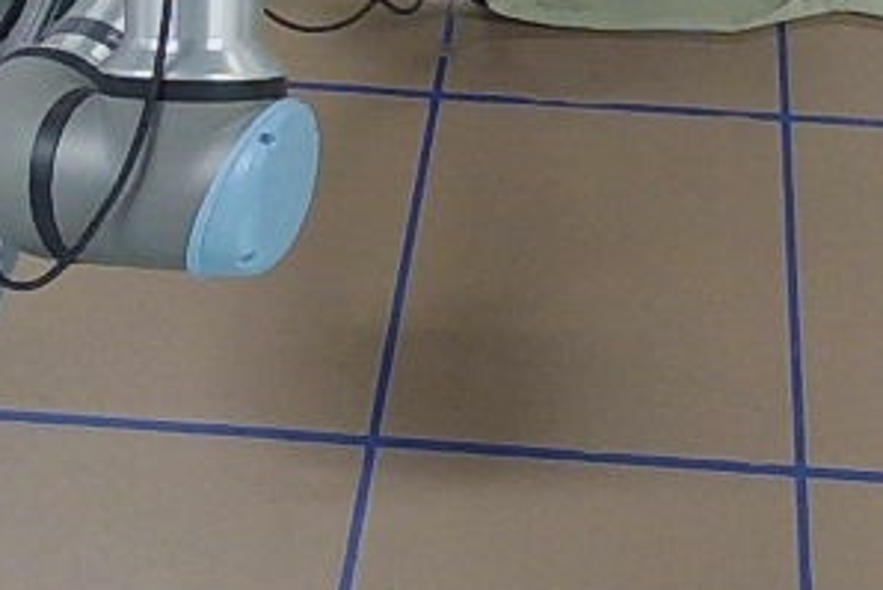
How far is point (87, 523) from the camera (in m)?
0.98
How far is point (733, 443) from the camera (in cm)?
102.4
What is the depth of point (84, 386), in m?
1.06
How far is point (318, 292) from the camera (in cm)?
111.1
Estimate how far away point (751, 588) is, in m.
0.95
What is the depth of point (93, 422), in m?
1.03
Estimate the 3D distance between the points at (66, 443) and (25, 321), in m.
0.14
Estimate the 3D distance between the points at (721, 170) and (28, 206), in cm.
71.8
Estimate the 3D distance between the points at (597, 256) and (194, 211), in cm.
54.2
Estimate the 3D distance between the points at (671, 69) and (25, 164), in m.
0.76
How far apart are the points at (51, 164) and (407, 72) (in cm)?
61.9
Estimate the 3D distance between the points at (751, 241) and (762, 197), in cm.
5.7
